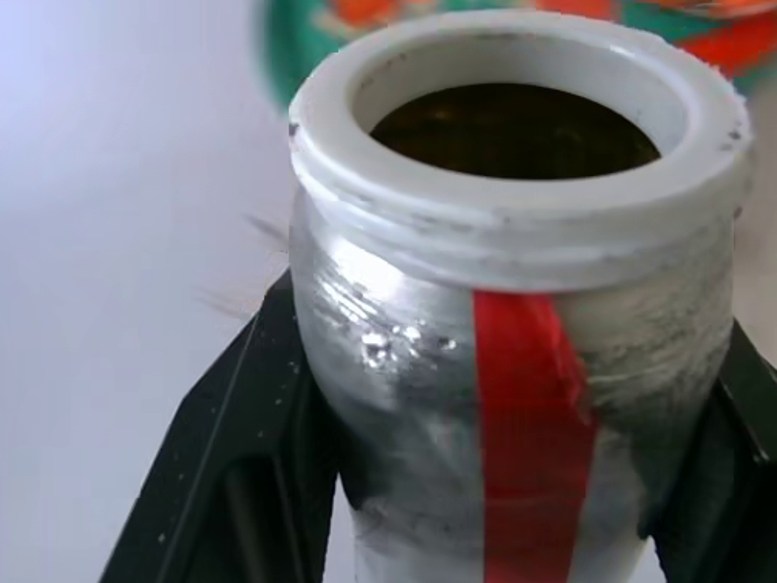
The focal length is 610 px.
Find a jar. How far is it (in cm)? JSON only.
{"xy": [519, 317], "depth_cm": 5.3}
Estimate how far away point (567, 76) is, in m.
0.068
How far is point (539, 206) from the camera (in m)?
0.051
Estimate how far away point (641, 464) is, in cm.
6.2
